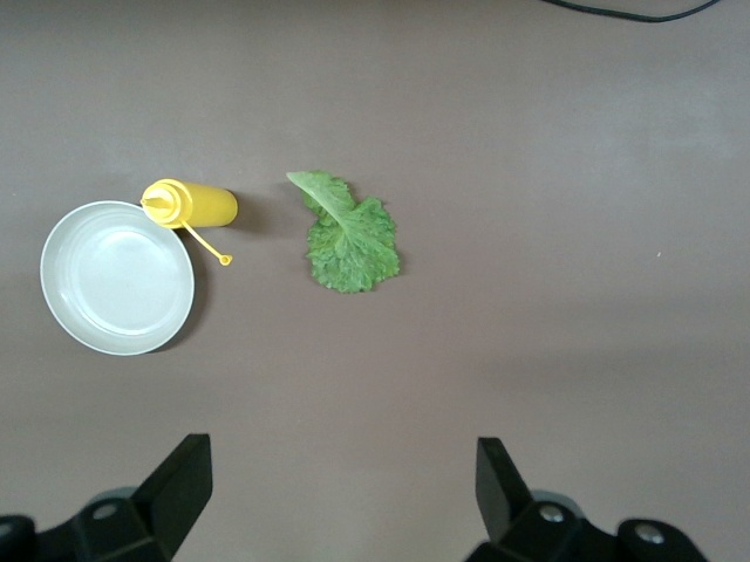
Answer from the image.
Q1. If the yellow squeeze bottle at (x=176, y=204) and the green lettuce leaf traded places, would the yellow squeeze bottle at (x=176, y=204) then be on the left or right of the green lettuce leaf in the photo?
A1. Right

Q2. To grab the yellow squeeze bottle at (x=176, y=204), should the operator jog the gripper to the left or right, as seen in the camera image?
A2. Left

